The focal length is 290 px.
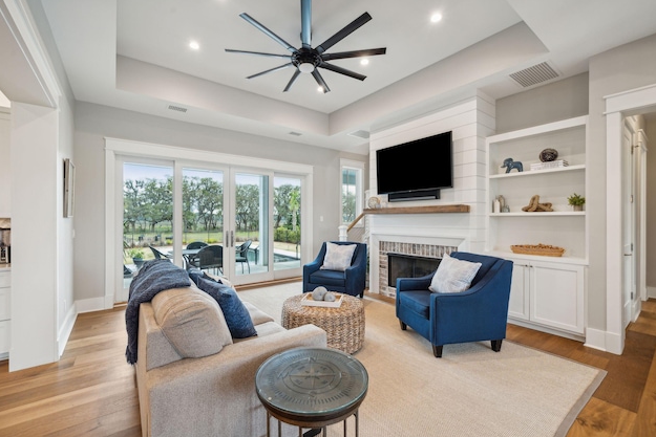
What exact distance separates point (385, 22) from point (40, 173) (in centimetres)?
349

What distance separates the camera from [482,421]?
1.82 metres

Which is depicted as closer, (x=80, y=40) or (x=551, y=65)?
(x=80, y=40)

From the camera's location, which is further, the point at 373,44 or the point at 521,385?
the point at 373,44

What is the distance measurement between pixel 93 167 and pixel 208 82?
1934 mm

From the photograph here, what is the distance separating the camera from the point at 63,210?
2.95m

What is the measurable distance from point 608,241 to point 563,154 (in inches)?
44.2

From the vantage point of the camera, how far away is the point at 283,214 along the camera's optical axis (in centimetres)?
578

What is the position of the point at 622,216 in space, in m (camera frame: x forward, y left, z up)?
(2.81, -2.78, 0.02)

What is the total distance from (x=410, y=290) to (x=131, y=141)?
4277 millimetres

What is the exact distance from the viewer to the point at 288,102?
496cm

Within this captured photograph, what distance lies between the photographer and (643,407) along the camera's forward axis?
199cm

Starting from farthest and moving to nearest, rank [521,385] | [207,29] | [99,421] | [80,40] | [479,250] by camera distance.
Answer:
[479,250], [207,29], [80,40], [521,385], [99,421]

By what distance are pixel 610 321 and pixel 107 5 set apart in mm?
5078

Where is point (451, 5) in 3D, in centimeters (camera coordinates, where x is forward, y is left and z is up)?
(276, -116, 200)

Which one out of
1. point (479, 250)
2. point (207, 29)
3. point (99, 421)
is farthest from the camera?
point (479, 250)

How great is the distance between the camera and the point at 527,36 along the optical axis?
298cm

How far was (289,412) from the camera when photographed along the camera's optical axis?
1.13 metres

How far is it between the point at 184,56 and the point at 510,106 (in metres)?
4.17

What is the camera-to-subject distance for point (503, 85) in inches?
140

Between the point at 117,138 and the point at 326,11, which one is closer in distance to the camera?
the point at 326,11

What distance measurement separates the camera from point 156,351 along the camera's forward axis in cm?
135

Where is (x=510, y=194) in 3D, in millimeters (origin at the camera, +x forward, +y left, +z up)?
(3816, -2353, 312)
